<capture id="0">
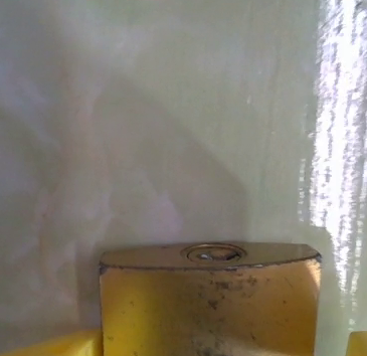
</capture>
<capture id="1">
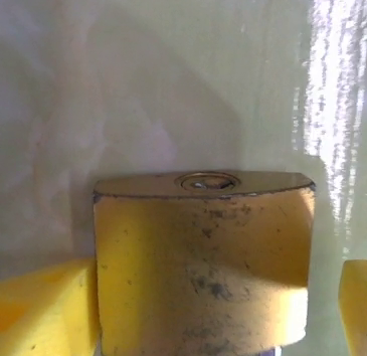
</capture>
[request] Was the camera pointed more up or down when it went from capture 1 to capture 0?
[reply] up
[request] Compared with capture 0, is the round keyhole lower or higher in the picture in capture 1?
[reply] higher
